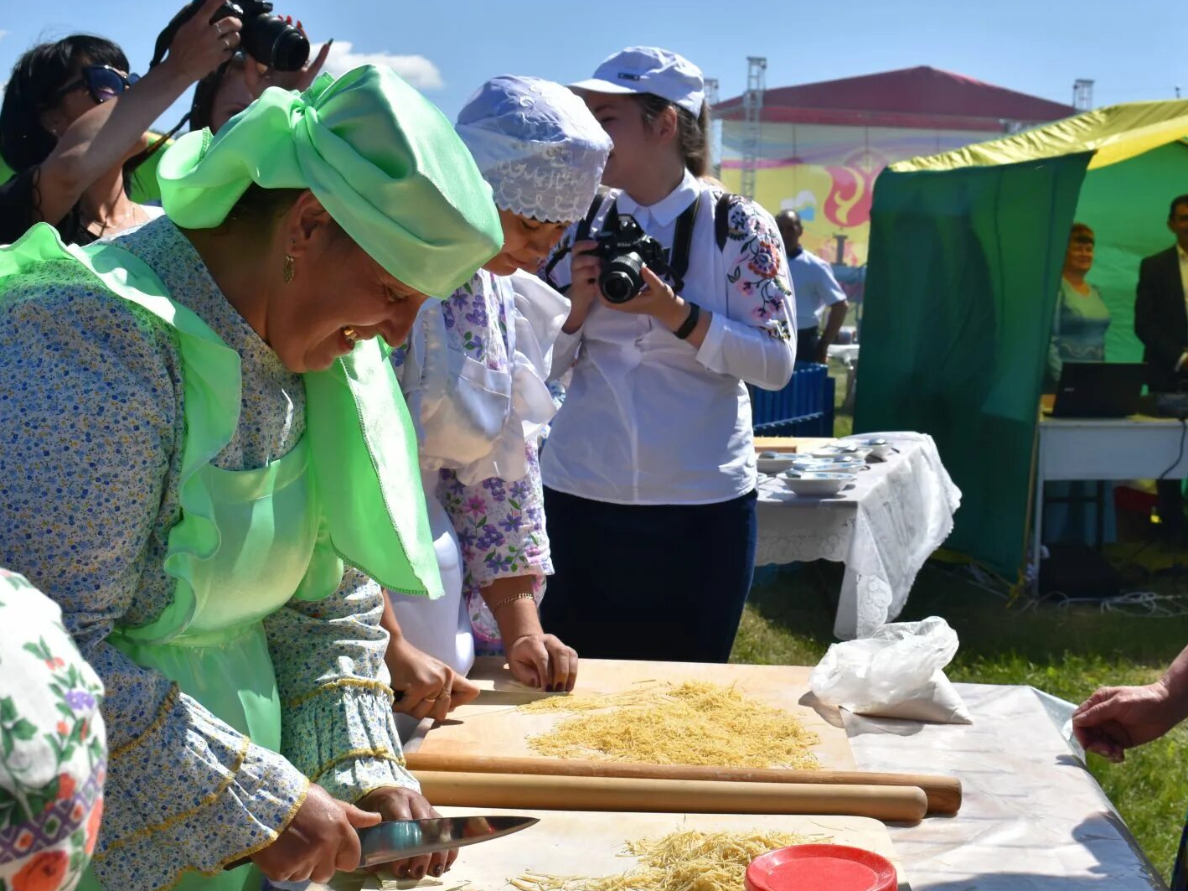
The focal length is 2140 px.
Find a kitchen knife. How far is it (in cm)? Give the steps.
Pixel: (432, 836)
Edge pixels: (360, 847), (537, 820)
Span in pixels = √((537 - 360)² + (847 - 820)²) = 179 px
Real span ≈ 17.0 cm
Depth = focal length · real span / span in pixels = 2140 · 17.0 / 179 = 203.2 cm
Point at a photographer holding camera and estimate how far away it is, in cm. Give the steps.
Pixel: (663, 380)
Edge pixels: (653, 655), (672, 57)
Span in pixels = √((672 - 653)² + (655 - 57)²) = 598 px
Real span ≈ 95.8 cm
Depth = focal length · real span / span in pixels = 2140 · 95.8 / 598 = 342.8 cm
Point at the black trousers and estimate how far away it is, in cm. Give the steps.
Pixel: (648, 577)
Edge pixels: (550, 577), (751, 577)
Span in pixels = 751 - 550 = 201 px
Real span ≈ 31.9 cm
Depth = focal length · real span / span in pixels = 2140 · 31.9 / 201 = 339.6 cm
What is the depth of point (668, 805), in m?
2.223
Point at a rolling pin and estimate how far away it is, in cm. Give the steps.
Pixel: (637, 770)
Edge pixels: (405, 760), (960, 789)
Span in pixels = √((960 - 405)² + (789 - 760)²) = 556 px
Real span ≈ 59.6 cm
Depth = focal length · real span / span in pixels = 2140 · 59.6 / 556 = 229.4 cm
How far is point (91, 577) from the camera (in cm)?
186.4
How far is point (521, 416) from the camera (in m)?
2.627
